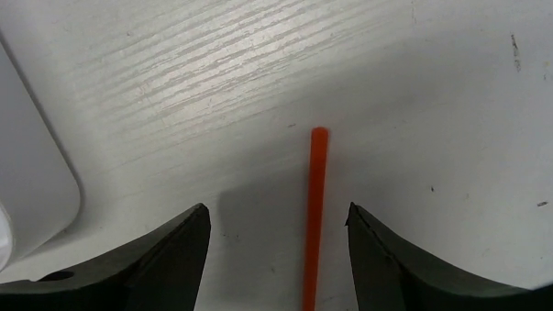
range to the red chopstick at (313,251) from gripper tips	0.030m.
